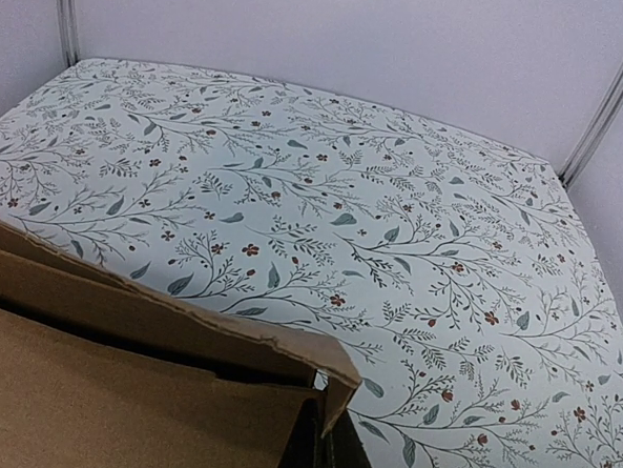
Can you estimate how far point column 619, row 200 is from point column 171, row 261? [millimetres] Just the number.
743
What's the range from the camera to point column 57, row 239? [millimetres] Just the number.
335
How do point column 184, row 5 and point column 619, row 200 compare, which is closer to the camera?
point column 619, row 200
Which of these is closer to the viewer: point column 171, row 261 or point column 262, row 123?
point column 171, row 261
Distance between point column 184, row 5 and point column 186, row 146 please
[millimetres] Just the number.
347
Range to point column 539, row 379? [millimetres] Just the number.
315
Given 200 millimeters, is point column 186, row 146 nearer the camera than that? Return a boolean.
False
